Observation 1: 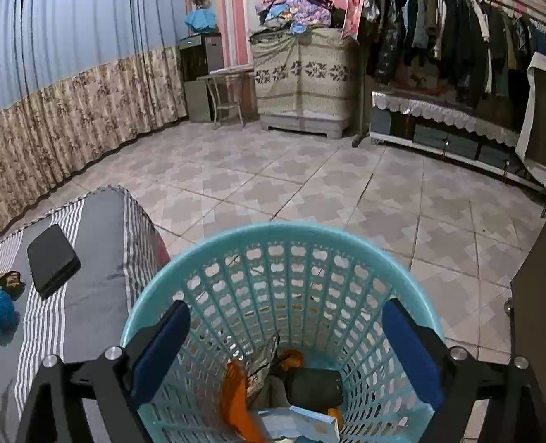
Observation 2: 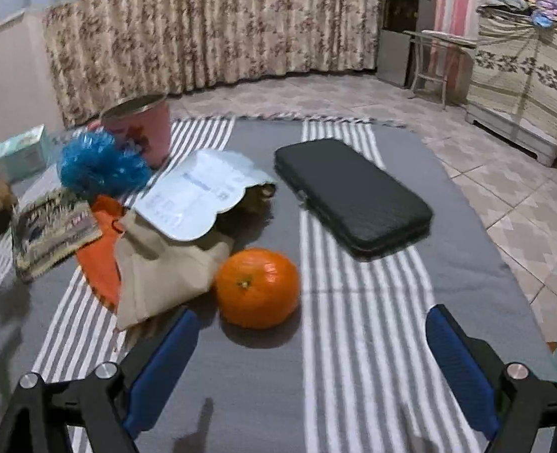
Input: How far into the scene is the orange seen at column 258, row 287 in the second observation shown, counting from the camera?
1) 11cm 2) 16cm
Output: 2
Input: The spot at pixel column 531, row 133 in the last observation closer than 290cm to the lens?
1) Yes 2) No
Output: 1
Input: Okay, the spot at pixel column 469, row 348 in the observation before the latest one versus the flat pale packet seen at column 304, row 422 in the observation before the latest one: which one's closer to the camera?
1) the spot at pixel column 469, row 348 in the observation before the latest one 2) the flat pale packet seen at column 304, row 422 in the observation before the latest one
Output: 2
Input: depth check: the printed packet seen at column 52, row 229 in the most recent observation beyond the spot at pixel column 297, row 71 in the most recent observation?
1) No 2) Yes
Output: 1
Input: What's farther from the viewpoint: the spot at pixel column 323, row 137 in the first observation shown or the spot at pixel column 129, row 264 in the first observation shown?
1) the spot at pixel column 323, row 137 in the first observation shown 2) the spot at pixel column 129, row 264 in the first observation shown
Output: 1
